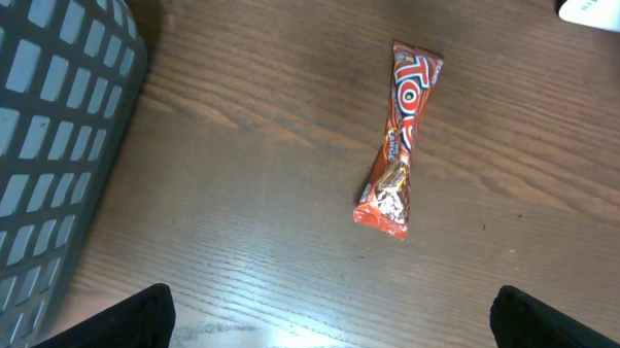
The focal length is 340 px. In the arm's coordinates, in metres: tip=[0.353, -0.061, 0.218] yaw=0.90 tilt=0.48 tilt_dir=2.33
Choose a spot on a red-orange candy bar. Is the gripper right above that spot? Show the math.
Red-orange candy bar: at (382, 209)
Spot straight below the gripper: (313, 224)
Gap right in the image: about 0.062 m
Gap up in the image: about 0.017 m
Image right, in the arm's axes = (cos(yaw), sin(yaw)) = (cos(0.90), sin(0.90)) = (0.622, 0.783)
Image up, in the arm's axes = (-sin(yaw), cos(yaw)) = (-0.783, 0.622)
Move = gap right * image right + gap up * image up = 0.062 * (0.622, 0.783) + 0.017 * (-0.783, 0.622) = (0.025, 0.059) m
Target = tip + move = (0.353, -0.061) + (0.025, 0.059) = (0.378, -0.002) m
Distance to move = sqrt(0.025^2 + 0.059^2) = 0.064 m
Lined up (within 0.02 m)? 0.064 >= 0.02, so no
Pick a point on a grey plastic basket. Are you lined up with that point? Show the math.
Grey plastic basket: at (73, 57)
Spot straight below the gripper: (313, 224)
Gap right in the image: about -0.150 m
Gap up in the image: about 0.113 m
Image right, in the arm's axes = (cos(yaw), sin(yaw)) = (cos(0.90), sin(0.90)) = (0.622, 0.783)
Image up, in the arm's axes = (-sin(yaw), cos(yaw)) = (-0.783, 0.622)
Move = gap right * image right + gap up * image up = -0.150 * (0.622, 0.783) + 0.113 * (-0.783, 0.622) = (-0.182, -0.047) m
Target = tip + move = (0.353, -0.061) + (-0.182, -0.047) = (0.171, -0.108) m
Distance to move = sqrt((-0.182)^2 + (-0.047)^2) = 0.188 m
Lined up (within 0.02 m)? 0.188 >= 0.02, so no
